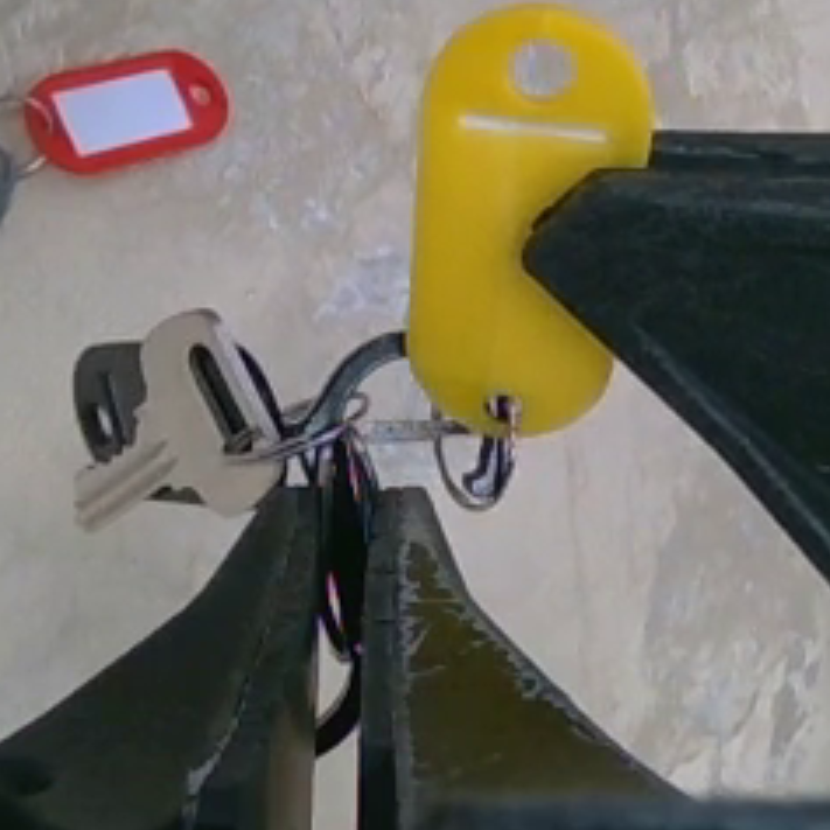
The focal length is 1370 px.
**Someone meant to say 'the right one' of the yellow tag at x=537, y=99 and the red-tag key at x=110, y=117, as the camera sees them, but said 'the left one' by mistake. Which did they intend, the yellow tag at x=537, y=99 or the red-tag key at x=110, y=117?**
the yellow tag

**A laser rangefinder at the camera fires one pulse that strikes both the red-tag key at x=110, y=117 and the silver key at x=204, y=415. Does the reflection off the red-tag key at x=110, y=117 come back earlier?**
no

**Rotate this image 180 degrees: would the yellow tag at x=537, y=99 then appear higher than the silver key at x=204, y=415?**
no

**Discarding the one that sits lower in the picture, which of the red-tag key at x=110, y=117 or the silver key at x=204, y=415 is kept?**
the red-tag key

**Would a student be correct in claiming the camera is closer to the silver key at x=204, y=415 than to the red-tag key at x=110, y=117?**
yes

**If a spotlight sweeping sideways lit the yellow tag at x=537, y=99 first and then the red-tag key at x=110, y=117, which way was it moving, left or right?**
left

